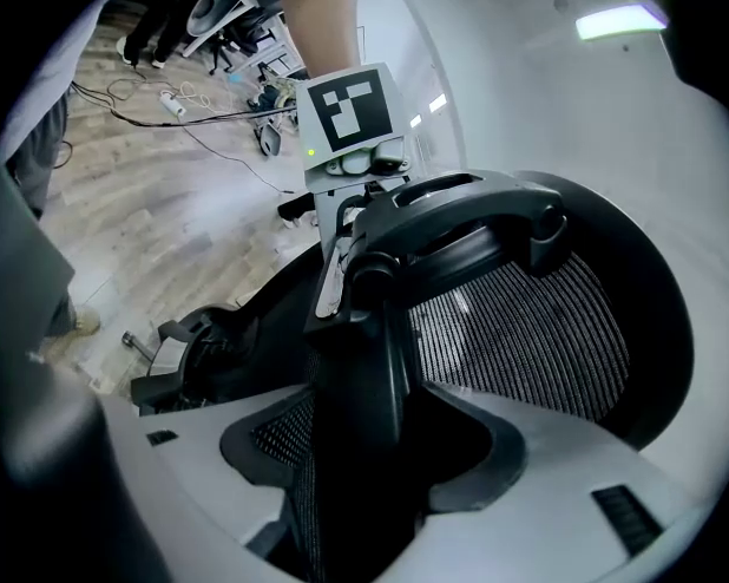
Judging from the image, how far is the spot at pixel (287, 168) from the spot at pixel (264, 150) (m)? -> Around 0.50 meters
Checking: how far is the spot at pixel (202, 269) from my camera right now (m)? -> Around 1.11 meters
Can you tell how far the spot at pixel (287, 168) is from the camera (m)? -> Around 2.50 meters
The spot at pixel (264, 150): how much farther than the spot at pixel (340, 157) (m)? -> Around 1.89 meters
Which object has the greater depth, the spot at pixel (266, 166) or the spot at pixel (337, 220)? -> The spot at pixel (266, 166)
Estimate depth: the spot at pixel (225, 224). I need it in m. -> Around 1.38 meters
